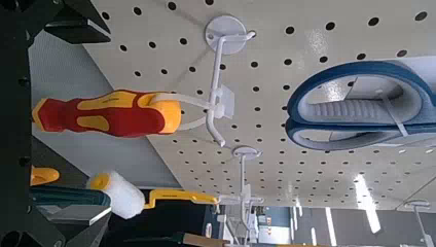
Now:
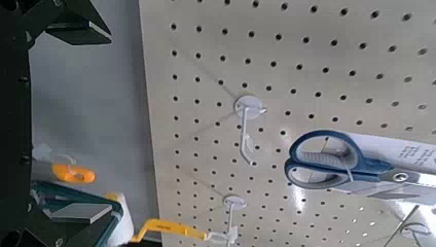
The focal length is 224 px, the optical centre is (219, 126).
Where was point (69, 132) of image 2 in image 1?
hidden
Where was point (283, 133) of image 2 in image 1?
[289, 62]
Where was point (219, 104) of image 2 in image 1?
[183, 41]
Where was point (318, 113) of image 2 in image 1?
[341, 18]
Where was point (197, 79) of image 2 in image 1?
[138, 11]
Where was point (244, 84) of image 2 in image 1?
[208, 1]
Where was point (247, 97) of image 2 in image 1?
[219, 19]
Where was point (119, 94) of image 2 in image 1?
[66, 56]
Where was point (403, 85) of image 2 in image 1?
out of view
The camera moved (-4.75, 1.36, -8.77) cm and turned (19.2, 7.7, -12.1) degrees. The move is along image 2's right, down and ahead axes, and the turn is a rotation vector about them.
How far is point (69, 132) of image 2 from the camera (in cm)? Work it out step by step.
In image 1: hidden, so can't triangulate
Depth ≈ 38.9 cm
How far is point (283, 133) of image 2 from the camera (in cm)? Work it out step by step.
In image 1: (289, 62)
Lens distortion: small
Corrected for the turn = (289, 62) rotated by (-19.2, -7.7, 12.1) degrees = (259, 151)
Shift in x = 259 - 283 = -24 px
Pixels from centre = 259 - 219 = 40 px
Depth = (focal length × move right - pixels from centre × move ahead) / shift = (224 × (-4.75) - 40 × (-8.77)) / (-24) = (-1064 - (-350.8)) / (-24) = -713.2 / (-24) = 29.7 cm
